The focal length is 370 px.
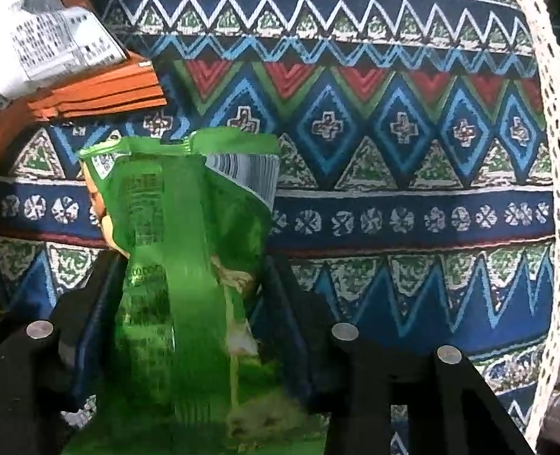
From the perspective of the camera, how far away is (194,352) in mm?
86

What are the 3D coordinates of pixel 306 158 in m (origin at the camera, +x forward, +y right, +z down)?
(0.153, 0.012, -0.029)

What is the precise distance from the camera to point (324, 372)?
78 mm

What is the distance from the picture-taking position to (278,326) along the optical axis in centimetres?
9.6

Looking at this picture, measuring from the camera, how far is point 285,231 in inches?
5.93

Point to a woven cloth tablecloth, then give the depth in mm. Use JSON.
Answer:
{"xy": [356, 37], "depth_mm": 156}

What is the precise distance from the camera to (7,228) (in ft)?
0.417

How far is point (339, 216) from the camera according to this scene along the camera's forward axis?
154mm

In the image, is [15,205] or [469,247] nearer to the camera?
[15,205]

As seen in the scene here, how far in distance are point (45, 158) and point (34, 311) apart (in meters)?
0.068

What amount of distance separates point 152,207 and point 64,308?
0.037 meters

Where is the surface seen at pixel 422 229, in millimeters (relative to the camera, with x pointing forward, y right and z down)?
(156, 64, 3)

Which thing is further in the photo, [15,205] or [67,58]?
[15,205]

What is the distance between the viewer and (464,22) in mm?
157

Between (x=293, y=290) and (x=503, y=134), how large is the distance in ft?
0.454

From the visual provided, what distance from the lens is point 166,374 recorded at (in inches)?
3.29

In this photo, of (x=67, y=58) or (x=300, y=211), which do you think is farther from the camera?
(x=300, y=211)

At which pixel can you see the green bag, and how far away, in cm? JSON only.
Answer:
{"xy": [189, 296], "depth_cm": 8.8}

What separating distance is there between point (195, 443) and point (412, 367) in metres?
0.057
